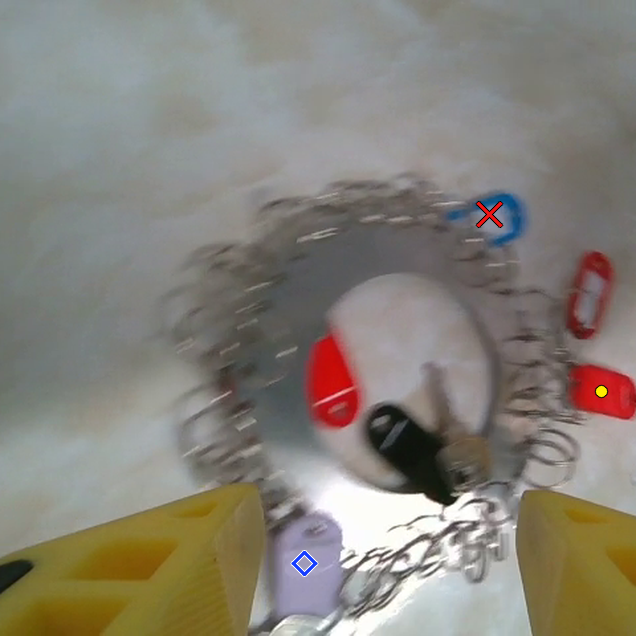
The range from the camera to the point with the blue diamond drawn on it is 18.0 centimeters.
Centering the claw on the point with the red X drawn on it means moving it 4.5 centimeters to the right and 1.1 centimeters up.
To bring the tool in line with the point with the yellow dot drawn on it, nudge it right.
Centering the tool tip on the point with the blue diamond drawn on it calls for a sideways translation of 3.0 centimeters to the left.
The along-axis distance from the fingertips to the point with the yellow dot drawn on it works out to 14.2 centimeters.
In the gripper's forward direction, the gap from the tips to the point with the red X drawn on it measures 17.0 centimeters.
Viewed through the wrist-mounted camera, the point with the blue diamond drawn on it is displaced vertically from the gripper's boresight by 8.2 centimeters down.
